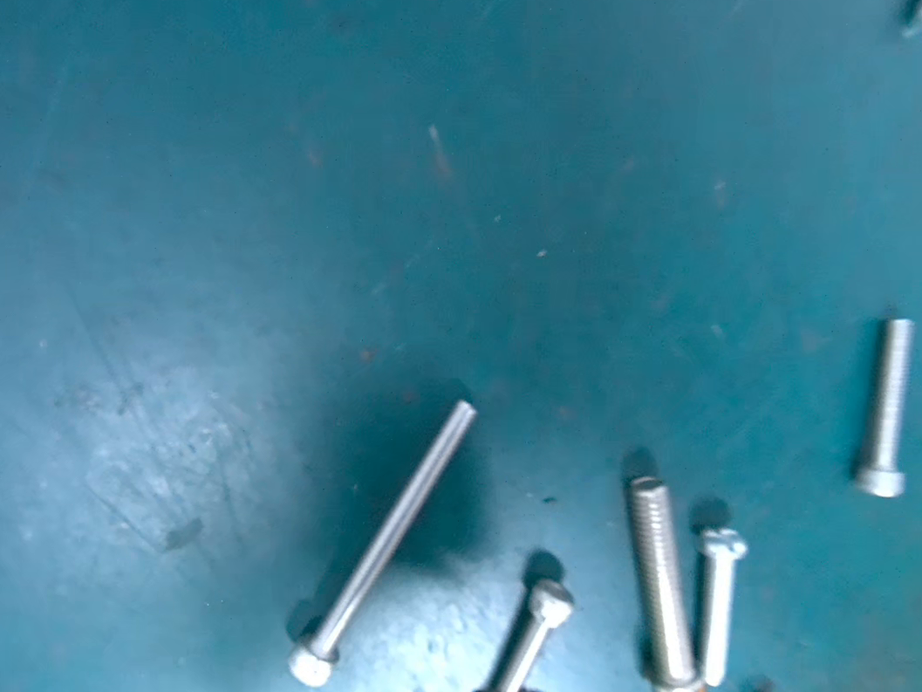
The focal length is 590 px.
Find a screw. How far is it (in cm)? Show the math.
Position in the image: (879, 476)
Edge pixels: (879, 495), (889, 320)
Size in the image = sqrt((889 - 879)^2 + (495 - 320)^2) = 175 px
Actual size: about 3.5 cm
Depth = focal length * actual size / size in the image = 590 * 3.5 / 175 = 11.8 cm
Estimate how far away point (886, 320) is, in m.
0.123
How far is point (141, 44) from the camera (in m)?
0.086
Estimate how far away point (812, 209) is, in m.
0.115
